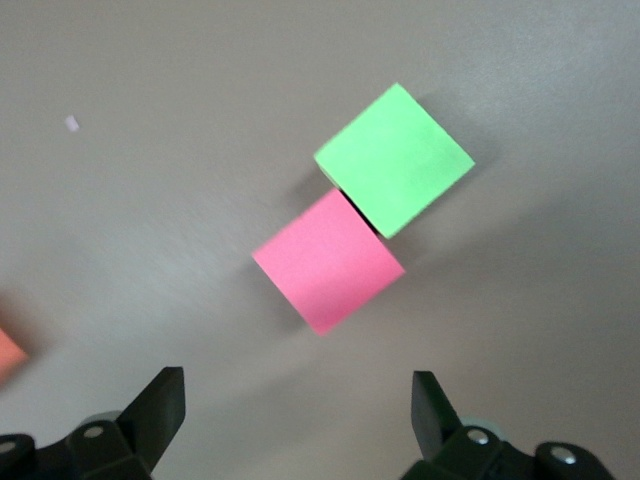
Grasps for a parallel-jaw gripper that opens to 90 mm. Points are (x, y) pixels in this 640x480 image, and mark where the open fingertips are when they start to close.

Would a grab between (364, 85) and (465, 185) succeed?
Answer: No

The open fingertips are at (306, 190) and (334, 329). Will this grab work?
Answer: Yes

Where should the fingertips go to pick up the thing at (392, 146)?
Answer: [[306, 161], [409, 266]]

